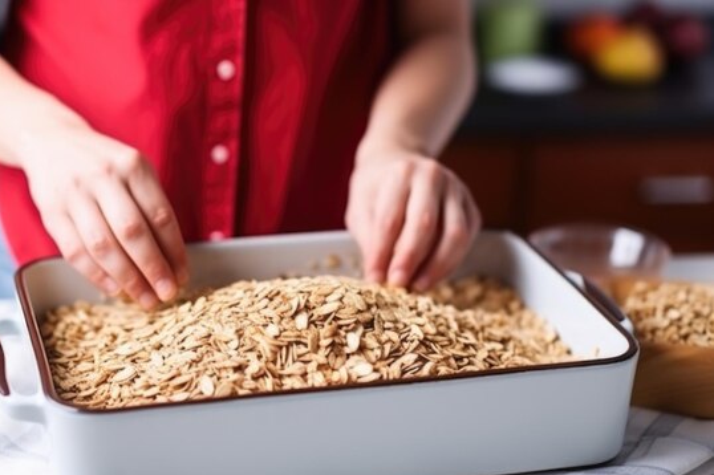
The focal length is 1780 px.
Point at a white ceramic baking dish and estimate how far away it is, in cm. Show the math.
Location: (331, 418)
Endpoints: (12, 413), (628, 381)
Size in pixels = sqrt((628 - 12)**2 + (413 - 381)**2) = 617 px
Real size ~ 36.2 cm
Distance from the camera = focal length * real size / size in pixels = 1780 * 36.2 / 617 = 104.4 cm
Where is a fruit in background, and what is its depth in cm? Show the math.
Location: (631, 59)
Endpoints: (593, 64), (661, 53)
Size in pixels = sqrt((661 - 593)**2 + (64 - 53)**2) = 69 px
Real size ~ 8.8 cm
Distance from the camera = focal length * real size / size in pixels = 1780 * 8.8 / 69 = 227.0 cm
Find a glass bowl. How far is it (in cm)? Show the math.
Location: (603, 250)
Endpoints: (530, 240), (669, 258)
Size in pixels = sqrt((669 - 530)**2 + (258 - 240)**2) = 140 px
Real size ~ 10.8 cm
Distance from the camera = focal length * real size / size in pixels = 1780 * 10.8 / 140 = 137.3 cm
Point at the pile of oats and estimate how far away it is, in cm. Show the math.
Location: (288, 340)
Endpoints: (49, 356), (543, 324)
Size in pixels = sqrt((543 - 49)**2 + (356 - 324)**2) = 495 px
Real size ~ 30.8 cm
Distance from the camera = focal length * real size / size in pixels = 1780 * 30.8 / 495 = 110.8 cm
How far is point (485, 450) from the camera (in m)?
1.063
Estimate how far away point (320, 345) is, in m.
1.080
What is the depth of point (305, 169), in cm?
141.7
